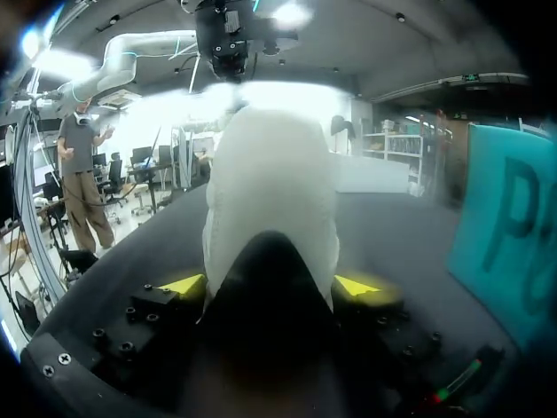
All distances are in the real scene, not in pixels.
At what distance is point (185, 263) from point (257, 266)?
0.392 feet

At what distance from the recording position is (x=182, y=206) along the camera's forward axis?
1.110 ft

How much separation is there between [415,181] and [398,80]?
7.027ft

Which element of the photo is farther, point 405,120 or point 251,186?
point 405,120

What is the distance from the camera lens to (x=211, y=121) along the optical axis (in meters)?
1.664

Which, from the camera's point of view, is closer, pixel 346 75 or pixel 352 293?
pixel 352 293

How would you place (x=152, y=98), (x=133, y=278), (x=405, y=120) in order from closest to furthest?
(x=133, y=278)
(x=152, y=98)
(x=405, y=120)

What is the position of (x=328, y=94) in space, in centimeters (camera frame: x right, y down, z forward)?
(128.0, -286.7, 395.1)

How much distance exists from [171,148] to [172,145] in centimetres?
4.3

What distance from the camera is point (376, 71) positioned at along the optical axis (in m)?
2.923

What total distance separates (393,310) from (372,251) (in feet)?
0.451

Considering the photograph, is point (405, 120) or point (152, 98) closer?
point (152, 98)

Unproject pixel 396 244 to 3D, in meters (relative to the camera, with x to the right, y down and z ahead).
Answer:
(0.151, 0.044, 0.202)

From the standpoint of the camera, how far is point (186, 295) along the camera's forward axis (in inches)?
3.02

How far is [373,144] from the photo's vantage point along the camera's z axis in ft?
13.514

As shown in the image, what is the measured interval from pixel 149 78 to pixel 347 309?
5.548m

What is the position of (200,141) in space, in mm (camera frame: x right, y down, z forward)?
(-1783, -1575, 3884)

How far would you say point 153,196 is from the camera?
5.959 ft

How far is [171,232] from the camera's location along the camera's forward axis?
22.1 cm

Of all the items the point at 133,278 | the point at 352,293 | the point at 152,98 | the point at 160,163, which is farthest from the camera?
the point at 152,98

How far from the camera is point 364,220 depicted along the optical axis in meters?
0.282

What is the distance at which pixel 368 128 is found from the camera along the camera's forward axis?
14.209 ft

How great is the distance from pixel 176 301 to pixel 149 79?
5.538 metres
